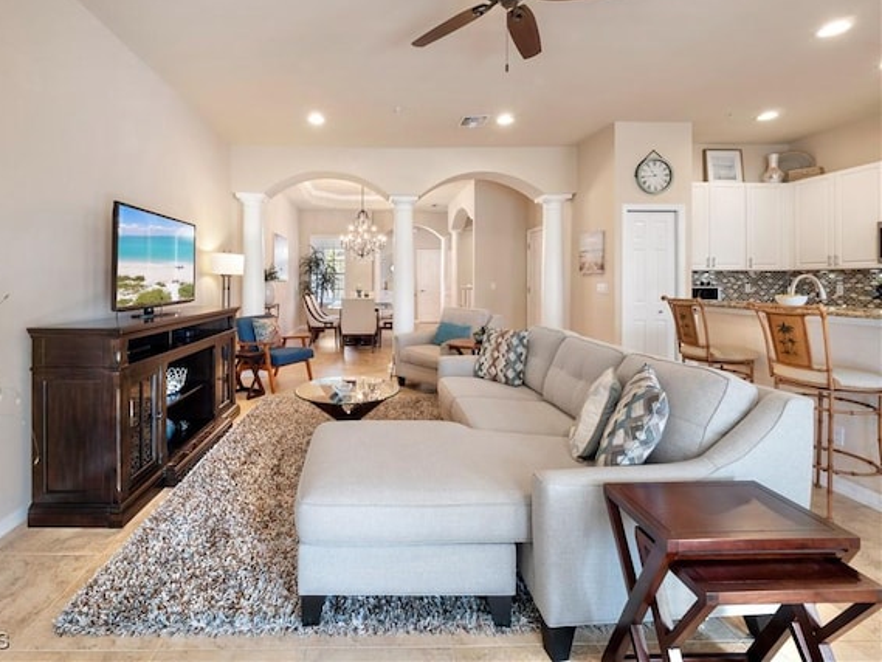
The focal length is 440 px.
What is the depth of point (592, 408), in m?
1.861
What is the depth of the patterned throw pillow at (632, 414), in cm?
161.2
